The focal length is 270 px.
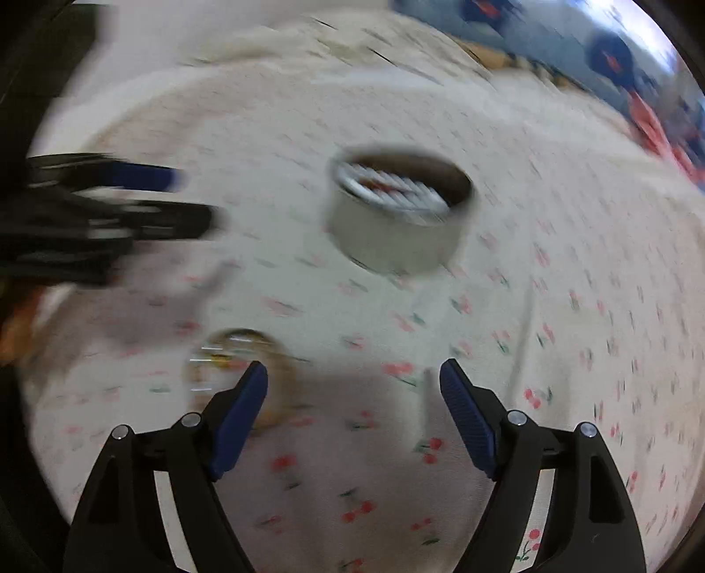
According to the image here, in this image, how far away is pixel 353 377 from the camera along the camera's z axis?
13.0 cm

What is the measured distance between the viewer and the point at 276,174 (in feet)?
0.746

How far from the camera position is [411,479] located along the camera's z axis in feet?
0.319

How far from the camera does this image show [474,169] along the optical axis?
0.238 m

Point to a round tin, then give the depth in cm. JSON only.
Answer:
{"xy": [399, 221], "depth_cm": 13.6}

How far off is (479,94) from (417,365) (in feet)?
1.825

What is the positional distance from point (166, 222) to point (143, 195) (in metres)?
0.243

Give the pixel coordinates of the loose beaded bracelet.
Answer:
(238,374)

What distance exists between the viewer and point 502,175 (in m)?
0.230

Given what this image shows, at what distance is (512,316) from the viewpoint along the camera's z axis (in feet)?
0.456

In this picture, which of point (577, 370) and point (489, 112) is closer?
point (577, 370)

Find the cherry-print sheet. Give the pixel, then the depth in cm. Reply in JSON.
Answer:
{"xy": [573, 308], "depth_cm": 13.5}

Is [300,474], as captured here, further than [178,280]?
No

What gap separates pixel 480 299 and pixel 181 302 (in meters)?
0.192

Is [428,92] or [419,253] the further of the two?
[428,92]

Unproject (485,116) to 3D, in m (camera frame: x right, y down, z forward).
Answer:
(0.220, -0.299, 0.339)

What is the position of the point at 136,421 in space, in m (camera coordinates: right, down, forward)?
(-0.123, 0.071, 0.104)

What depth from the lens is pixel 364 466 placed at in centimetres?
10.3

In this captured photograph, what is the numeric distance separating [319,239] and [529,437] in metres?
0.164

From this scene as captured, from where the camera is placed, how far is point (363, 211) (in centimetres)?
14.0
